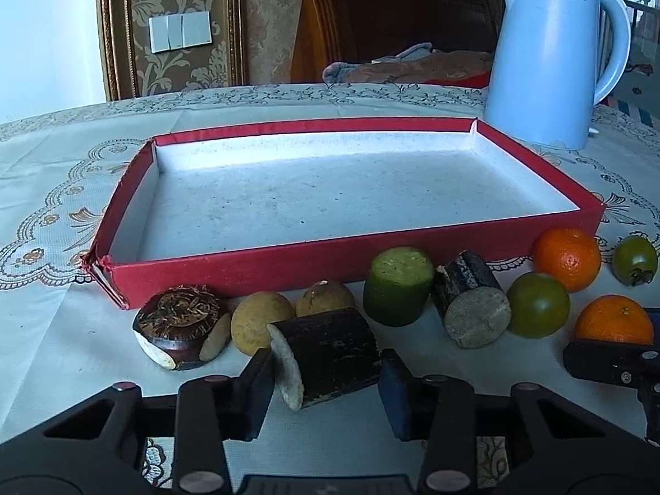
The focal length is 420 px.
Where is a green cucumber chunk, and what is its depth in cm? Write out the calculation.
Pixel: (398, 286)
Opposite edges: (386, 325), (409, 246)
Span in pixels = sqrt((409 - 386)^2 + (325 - 246)^2) = 82 px
Actual span ≈ 4.1 cm
Distance from the camera = focal length * actual span / span in pixels = 420 * 4.1 / 82 = 21.0 cm
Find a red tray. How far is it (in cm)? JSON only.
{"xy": [269, 269], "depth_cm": 20.6}
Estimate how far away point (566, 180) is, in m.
0.29
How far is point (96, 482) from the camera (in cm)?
5.4
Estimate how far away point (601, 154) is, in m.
0.46
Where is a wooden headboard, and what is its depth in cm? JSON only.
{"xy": [386, 8], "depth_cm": 139.2}
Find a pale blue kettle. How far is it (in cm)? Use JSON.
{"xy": [548, 52], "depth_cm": 41.2}
